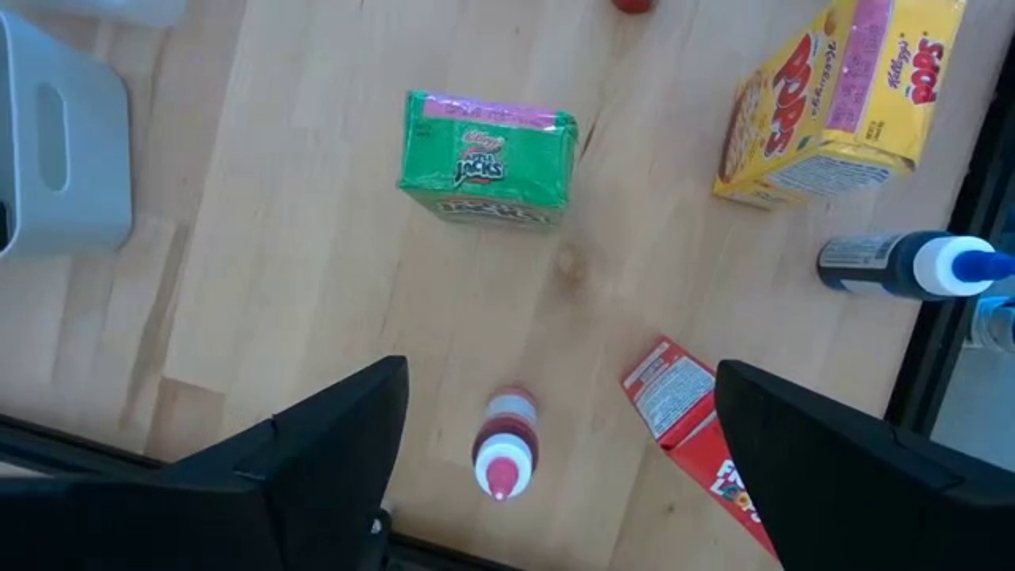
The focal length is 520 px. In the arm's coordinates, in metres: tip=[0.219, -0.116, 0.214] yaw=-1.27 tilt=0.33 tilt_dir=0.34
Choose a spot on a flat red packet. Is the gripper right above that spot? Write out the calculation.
Flat red packet: pixel (682, 403)
Spot straight below the gripper: (534, 315)
Gap right in the picture ≈ 0.062 m
Gap up in the picture ≈ -0.032 m
Picture right, in the arm's axes = (cos(yaw), sin(yaw)) = (cos(-1.27), sin(-1.27)) = (0.296, -0.955)
Picture up, in the arm's axes = (-sin(yaw), cos(yaw)) = (0.955, 0.296)
Move = gap right × picture right + gap up × picture up = 0.062 × (0.296, -0.955) + (-0.032) × (0.955, 0.296) = (-0.012, -0.069) m
Target = tip + move = (0.219, -0.116) + (-0.012, -0.069) = (0.207, -0.185) m
Distance to move = √((-0.012)² + (-0.069)²) = 0.070 m
Lined up (within 0.02 m)? 0.070 ≥ 0.02, so no
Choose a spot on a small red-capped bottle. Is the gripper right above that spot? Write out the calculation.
Small red-capped bottle: pixel (505, 452)
Spot straight below the gripper: (534, 315)
Gap right in the picture ≈ -0.016 m
Gap up in the picture ≈ -0.059 m
Picture right, in the arm's axes = (cos(yaw), sin(yaw)) = (cos(-1.27), sin(-1.27)) = (0.296, -0.955)
Picture up, in the arm's axes = (-sin(yaw), cos(yaw)) = (0.955, 0.296)
Move = gap right × picture right + gap up × picture up = -0.016 × (0.296, -0.955) + (-0.059) × (0.955, 0.296) = (-0.061, -0.002) m
Target = tip + move = (0.219, -0.116) + (-0.061, -0.002) = (0.158, -0.118) m
Distance to move = √((-0.061)² + (-0.002)²) = 0.061 m
Lined up (within 0.02 m)? 0.061 ≥ 0.02, so no
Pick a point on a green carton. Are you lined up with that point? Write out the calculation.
Green carton: pixel (484, 157)
Spot straight below the gripper: (534, 315)
Gap right in the picture ≈ -0.024 m
Gap up in the picture ≈ 0.071 m
Picture right, in the arm's axes = (cos(yaw), sin(yaw)) = (cos(-1.27), sin(-1.27)) = (0.296, -0.955)
Picture up, in the arm's axes = (-sin(yaw), cos(yaw)) = (0.955, 0.296)
Move = gap right × picture right + gap up × picture up = -0.024 × (0.296, -0.955) + 0.071 × (0.955, 0.296) = (0.061, 0.044) m
Target = tip + move = (0.219, -0.116) + (0.061, 0.044) = (0.280, -0.072) m
Distance to move = √(0.061² + 0.044²) = 0.075 m
Lined up (within 0.02 m)? 0.075 ≥ 0.02, so no
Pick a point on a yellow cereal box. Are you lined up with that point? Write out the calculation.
Yellow cereal box: pixel (825, 102)
Spot straight below the gripper: (534, 315)
Gap right in the picture ≈ 0.115 m
Gap up in the picture ≈ 0.095 m
Picture right, in the arm's axes = (cos(yaw), sin(yaw)) = (cos(-1.27), sin(-1.27)) = (0.296, -0.955)
Picture up, in the arm's axes = (-sin(yaw), cos(yaw)) = (0.955, 0.296)
Move = gap right × picture right + gap up × picture up = 0.115 × (0.296, -0.955) + 0.095 × (0.955, 0.296) = (0.125, -0.082) m
Target = tip + move = (0.219, -0.116) + (0.125, -0.082) = (0.344, -0.198) m
Distance to move = √(0.125² + (-0.082)²) = 0.149 m
Lined up (within 0.02 m)? 0.149 ≥ 0.02, so no
